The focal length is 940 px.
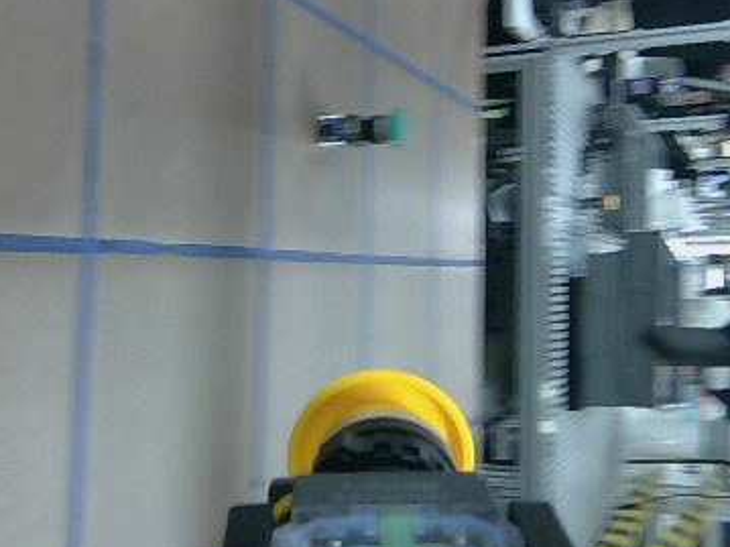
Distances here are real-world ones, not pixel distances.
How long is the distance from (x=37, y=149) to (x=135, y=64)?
0.413ft

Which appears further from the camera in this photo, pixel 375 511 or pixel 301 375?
pixel 301 375

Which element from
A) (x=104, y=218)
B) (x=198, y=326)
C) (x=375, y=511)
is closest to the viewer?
(x=375, y=511)

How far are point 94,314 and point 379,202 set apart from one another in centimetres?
52.9

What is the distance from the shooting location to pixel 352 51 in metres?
1.06

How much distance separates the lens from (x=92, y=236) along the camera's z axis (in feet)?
2.14

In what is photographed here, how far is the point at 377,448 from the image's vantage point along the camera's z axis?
0.19m

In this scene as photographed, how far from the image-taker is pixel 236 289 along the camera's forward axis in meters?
0.83

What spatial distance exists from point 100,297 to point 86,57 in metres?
0.17

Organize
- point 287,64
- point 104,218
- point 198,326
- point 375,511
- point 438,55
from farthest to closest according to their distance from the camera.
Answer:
point 438,55
point 287,64
point 198,326
point 104,218
point 375,511

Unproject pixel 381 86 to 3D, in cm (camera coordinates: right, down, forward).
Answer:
(2.0, -22.8, 113.8)

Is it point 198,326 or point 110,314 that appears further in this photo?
point 198,326

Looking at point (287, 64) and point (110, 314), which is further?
point (287, 64)

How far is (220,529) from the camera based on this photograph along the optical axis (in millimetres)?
809

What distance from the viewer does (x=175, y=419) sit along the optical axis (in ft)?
2.45

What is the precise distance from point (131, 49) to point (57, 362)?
0.774 ft

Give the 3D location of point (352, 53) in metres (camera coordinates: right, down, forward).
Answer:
(-0.014, -0.250, 1.063)

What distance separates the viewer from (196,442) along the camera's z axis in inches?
30.45

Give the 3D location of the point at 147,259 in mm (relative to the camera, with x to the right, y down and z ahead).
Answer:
(-165, -11, 707)

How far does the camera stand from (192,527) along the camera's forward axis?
76.7 centimetres

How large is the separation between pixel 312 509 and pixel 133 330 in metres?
0.56

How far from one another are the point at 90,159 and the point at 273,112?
279 millimetres

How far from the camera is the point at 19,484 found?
1.959 feet
